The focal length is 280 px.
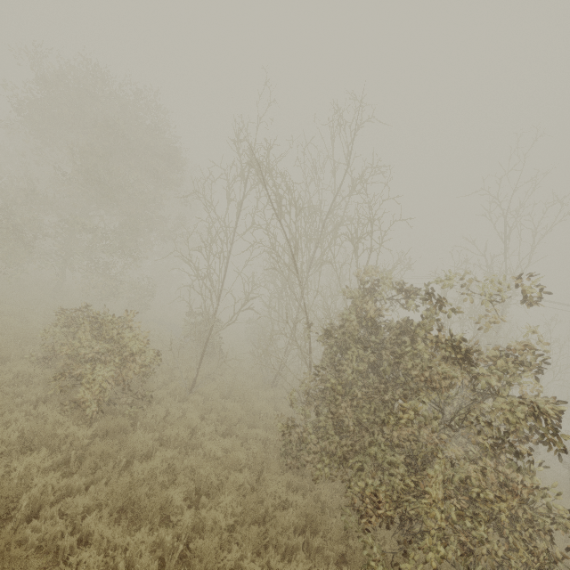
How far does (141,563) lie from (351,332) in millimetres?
6127

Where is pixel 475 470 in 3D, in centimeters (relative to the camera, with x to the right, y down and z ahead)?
(340, 332, 510)

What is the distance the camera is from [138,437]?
720 centimetres

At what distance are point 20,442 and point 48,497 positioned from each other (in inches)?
87.9

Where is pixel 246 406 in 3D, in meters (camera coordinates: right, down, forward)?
(-1.47, 4.62, 10.84)

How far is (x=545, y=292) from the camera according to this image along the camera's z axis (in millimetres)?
4840

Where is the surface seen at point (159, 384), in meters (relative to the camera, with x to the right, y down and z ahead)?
(-4.84, 3.84, 11.03)

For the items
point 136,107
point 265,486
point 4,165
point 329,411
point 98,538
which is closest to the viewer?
point 98,538

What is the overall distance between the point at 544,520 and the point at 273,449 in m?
6.85

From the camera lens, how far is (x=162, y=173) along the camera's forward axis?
17.7 m

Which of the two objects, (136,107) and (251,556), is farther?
(136,107)

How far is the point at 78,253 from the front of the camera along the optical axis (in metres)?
16.6

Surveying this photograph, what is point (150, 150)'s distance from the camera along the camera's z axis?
18.8 metres

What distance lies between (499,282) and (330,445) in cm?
513

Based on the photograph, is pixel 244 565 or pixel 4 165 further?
pixel 4 165

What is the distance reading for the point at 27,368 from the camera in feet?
27.1

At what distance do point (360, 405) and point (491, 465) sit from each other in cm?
271

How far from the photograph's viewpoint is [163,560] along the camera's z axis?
191 inches

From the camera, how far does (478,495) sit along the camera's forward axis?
16.1ft

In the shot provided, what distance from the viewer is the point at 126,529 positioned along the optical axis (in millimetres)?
5133

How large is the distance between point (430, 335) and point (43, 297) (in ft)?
67.2

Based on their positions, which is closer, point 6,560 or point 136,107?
point 6,560

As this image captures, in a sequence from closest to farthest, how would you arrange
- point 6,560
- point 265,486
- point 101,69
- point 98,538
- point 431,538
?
1. point 6,560
2. point 98,538
3. point 431,538
4. point 265,486
5. point 101,69
